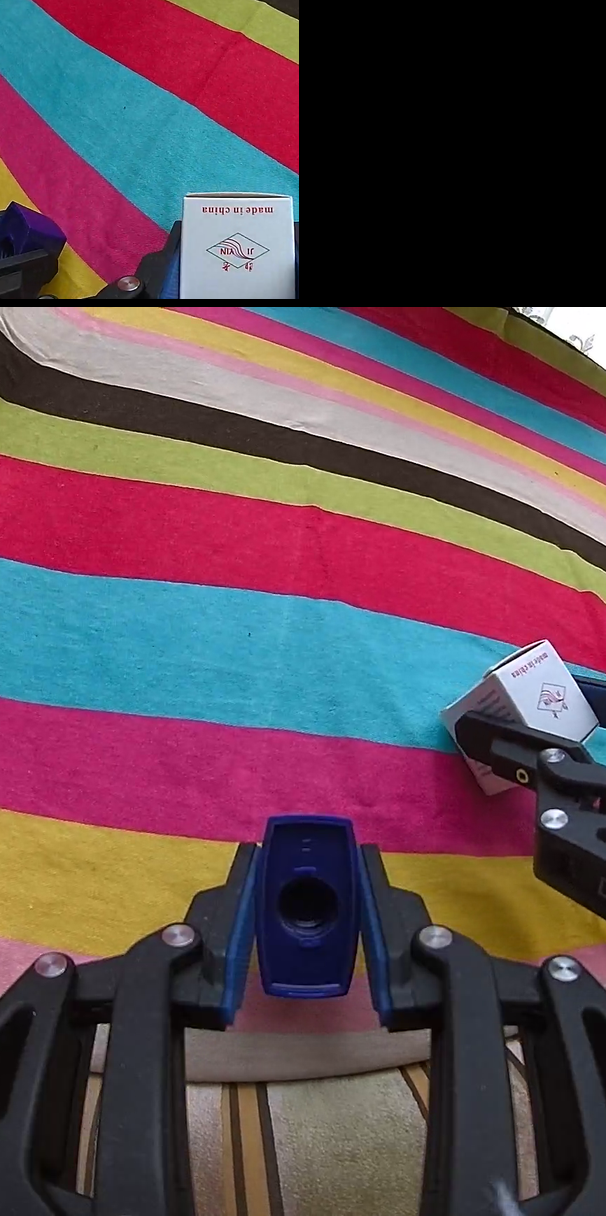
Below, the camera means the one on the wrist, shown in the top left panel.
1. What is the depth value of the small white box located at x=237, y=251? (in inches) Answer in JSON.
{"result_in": 3.4}
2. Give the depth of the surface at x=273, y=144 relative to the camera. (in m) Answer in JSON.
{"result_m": 0.138}
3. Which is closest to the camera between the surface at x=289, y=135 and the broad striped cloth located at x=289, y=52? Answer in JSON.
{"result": "surface at x=289, y=135"}
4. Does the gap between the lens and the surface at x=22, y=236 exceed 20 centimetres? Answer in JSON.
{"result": false}
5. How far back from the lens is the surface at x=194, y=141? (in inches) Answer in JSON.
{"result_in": 5.9}
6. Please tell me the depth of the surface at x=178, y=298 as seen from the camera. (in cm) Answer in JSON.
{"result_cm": 8.6}
